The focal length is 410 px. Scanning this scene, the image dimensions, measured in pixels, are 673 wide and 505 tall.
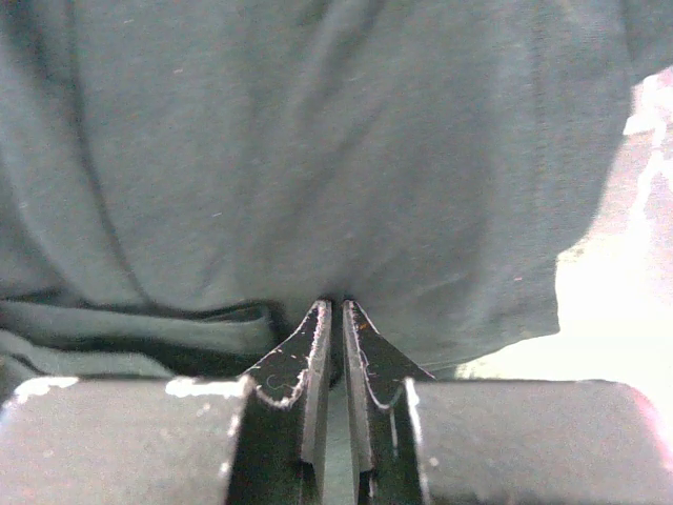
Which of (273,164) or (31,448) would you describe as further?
(273,164)

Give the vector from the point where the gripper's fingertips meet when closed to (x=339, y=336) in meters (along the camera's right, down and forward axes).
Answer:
(0.001, 0.010, 0.005)

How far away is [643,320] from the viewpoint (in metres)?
0.15

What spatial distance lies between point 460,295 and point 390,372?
7.2 cm

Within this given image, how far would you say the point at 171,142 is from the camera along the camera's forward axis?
14.8 centimetres

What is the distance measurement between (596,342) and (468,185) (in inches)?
3.09

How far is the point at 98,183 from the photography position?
15.3 cm

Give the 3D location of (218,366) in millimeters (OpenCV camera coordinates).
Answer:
(-50, 45, 167)

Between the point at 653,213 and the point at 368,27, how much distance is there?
118mm

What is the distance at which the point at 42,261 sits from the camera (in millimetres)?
162

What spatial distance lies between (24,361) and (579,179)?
0.23m

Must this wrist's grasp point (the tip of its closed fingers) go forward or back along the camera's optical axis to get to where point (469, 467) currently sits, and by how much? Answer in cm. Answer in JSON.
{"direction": "back", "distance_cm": 11.6}

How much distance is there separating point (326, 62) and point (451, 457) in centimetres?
13.2

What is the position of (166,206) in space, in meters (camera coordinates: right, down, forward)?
(-0.064, -0.019, 0.152)

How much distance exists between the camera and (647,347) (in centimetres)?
15.2

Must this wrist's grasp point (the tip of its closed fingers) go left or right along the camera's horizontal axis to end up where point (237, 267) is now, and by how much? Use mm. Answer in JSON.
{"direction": "left", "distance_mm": 37}

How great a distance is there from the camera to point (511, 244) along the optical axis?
142 millimetres

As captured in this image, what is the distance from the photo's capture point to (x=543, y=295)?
151 mm

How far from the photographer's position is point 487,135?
0.450 ft

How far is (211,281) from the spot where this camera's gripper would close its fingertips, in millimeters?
49

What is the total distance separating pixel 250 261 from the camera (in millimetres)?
152

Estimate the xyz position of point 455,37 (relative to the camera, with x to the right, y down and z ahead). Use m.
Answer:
(0.038, -0.072, 0.134)

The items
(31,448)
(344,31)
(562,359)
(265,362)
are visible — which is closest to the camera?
(31,448)

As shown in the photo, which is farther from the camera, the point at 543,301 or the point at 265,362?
the point at 543,301

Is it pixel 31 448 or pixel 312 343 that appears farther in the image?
pixel 312 343

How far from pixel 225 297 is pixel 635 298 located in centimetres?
15.2

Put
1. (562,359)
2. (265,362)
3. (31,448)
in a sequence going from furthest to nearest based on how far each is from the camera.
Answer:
(562,359), (265,362), (31,448)
